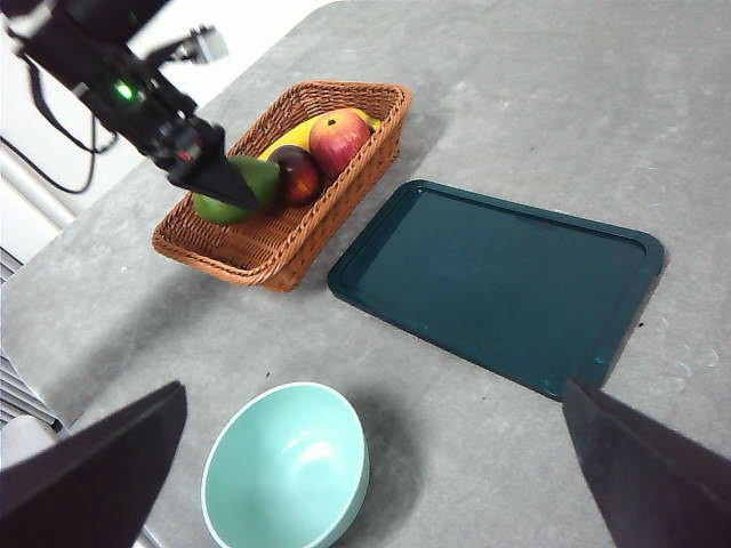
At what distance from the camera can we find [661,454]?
3.36 inches

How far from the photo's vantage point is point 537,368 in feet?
1.264

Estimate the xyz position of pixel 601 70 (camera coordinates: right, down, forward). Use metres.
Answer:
(0.254, -0.227, 0.580)

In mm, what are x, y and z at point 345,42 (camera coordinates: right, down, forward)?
(-47, -372, 836)

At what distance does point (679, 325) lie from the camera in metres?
0.374

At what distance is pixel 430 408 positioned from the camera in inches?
15.72

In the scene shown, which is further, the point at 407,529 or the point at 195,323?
the point at 195,323

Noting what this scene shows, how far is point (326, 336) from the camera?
47.7 centimetres

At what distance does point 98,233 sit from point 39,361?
20.4 centimetres

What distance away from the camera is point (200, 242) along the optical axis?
0.588m

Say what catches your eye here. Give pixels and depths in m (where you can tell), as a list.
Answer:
- yellow banana (292, 134): 0.610 m
- basket (275, 246)
- dark teal tray (496, 280): 0.447 m

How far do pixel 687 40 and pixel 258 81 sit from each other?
23.98 inches

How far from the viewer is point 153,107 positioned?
0.399 m

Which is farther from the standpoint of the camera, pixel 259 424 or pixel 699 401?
pixel 259 424

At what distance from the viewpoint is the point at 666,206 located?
440 mm

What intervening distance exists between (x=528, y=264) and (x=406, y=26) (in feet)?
1.706

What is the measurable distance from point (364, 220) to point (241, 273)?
0.150 meters

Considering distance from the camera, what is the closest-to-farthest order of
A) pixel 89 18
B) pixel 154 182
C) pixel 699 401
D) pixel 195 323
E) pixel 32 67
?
pixel 699 401 < pixel 89 18 < pixel 32 67 < pixel 195 323 < pixel 154 182
